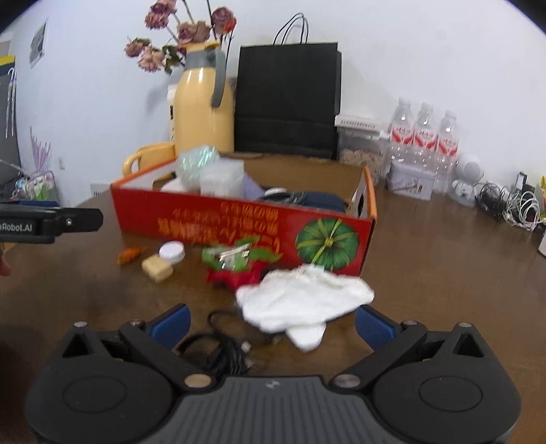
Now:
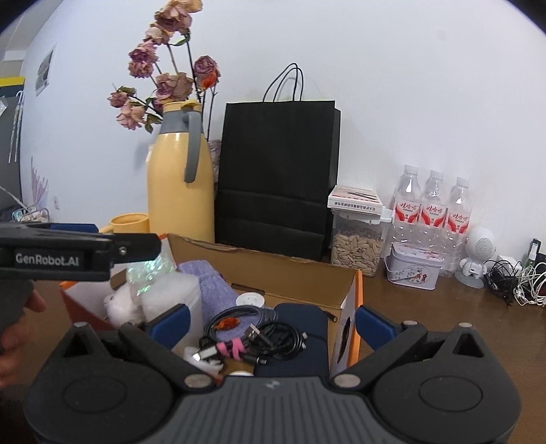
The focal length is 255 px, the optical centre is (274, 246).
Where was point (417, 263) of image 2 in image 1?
[413, 175]
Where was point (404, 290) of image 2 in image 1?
[403, 200]
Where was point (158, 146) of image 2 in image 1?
[183, 81]
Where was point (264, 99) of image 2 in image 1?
[275, 43]
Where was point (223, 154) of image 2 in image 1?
[239, 88]
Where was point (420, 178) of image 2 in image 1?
[413, 109]
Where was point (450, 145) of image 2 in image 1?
[439, 83]
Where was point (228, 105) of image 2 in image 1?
[242, 48]
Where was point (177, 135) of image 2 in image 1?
[201, 70]
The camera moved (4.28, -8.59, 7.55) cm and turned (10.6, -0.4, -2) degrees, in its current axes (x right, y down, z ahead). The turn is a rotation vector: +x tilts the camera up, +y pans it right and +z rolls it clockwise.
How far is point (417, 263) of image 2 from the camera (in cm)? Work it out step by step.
Same point in image 1: (413, 175)
Lens distortion: too large to triangulate
Depth ≈ 42.7 cm
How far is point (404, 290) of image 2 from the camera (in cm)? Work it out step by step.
Same point in image 1: (403, 200)
Lens distortion: too large to triangulate
Depth ≈ 43.2 cm
